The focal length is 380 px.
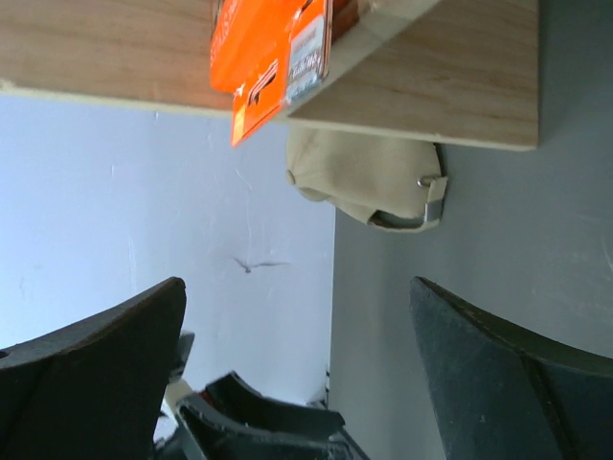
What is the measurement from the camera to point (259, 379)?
651 mm

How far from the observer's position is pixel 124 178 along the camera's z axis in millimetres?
524

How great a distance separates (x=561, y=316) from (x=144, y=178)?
0.512 meters

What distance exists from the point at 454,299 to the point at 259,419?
0.291 meters

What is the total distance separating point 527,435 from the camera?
7.2 cm

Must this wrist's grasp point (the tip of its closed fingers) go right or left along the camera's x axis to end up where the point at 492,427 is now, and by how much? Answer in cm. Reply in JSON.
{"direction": "right", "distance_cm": 4.6}

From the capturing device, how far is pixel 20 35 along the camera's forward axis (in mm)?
149

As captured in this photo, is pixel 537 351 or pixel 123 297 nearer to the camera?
pixel 537 351

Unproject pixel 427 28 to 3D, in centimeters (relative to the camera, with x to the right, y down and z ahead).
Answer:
(7.5, -12.6, 22.9)

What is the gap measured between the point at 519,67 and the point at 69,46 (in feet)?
0.907

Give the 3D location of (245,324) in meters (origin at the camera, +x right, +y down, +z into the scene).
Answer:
(-0.101, 0.152, 0.627)

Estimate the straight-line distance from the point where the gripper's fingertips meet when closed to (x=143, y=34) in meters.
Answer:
0.130

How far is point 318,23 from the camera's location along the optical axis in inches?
3.89

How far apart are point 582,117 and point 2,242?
62.7cm

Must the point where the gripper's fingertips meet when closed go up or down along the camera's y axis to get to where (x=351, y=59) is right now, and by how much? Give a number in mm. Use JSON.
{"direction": "up", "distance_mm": 78}

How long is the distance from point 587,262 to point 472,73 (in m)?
0.146

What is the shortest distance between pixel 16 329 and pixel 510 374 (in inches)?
24.04

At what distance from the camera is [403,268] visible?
16.62 inches

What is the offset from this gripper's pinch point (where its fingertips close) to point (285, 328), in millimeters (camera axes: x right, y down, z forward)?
(-32, 146, 506)

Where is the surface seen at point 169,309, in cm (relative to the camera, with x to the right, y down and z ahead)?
(-4.8, 2.6, 13.0)

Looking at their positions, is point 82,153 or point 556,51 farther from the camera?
point 82,153

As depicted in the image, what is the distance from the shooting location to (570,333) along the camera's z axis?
0.256 metres

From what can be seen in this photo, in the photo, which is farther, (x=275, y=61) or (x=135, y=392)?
(x=275, y=61)

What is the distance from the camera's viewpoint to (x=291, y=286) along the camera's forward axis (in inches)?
25.53

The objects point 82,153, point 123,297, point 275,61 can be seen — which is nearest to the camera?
point 275,61

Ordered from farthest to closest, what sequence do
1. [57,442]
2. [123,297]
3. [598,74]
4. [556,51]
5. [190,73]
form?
[123,297] → [556,51] → [598,74] → [190,73] → [57,442]

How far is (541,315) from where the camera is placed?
0.902 feet
